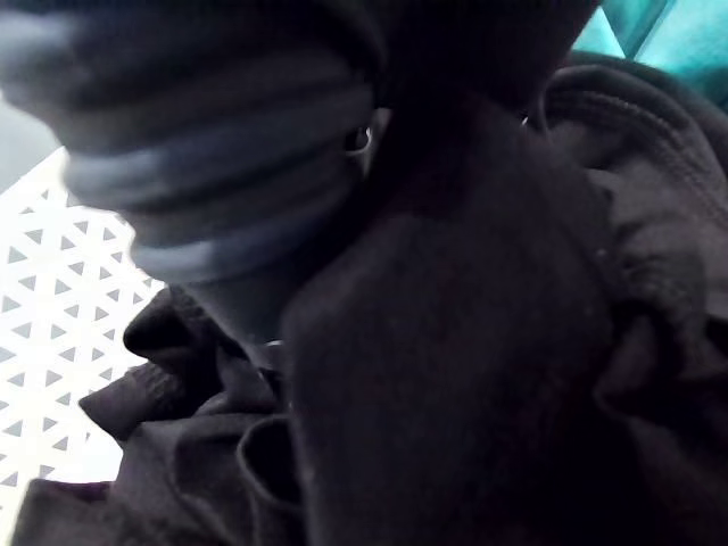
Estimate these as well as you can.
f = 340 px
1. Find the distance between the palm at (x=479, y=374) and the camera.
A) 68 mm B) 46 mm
A
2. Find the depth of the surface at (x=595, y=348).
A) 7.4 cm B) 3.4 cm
A
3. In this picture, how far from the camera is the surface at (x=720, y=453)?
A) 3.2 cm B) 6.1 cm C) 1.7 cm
B
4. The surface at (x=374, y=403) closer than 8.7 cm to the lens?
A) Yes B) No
A
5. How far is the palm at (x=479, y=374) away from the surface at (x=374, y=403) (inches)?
0.9 in
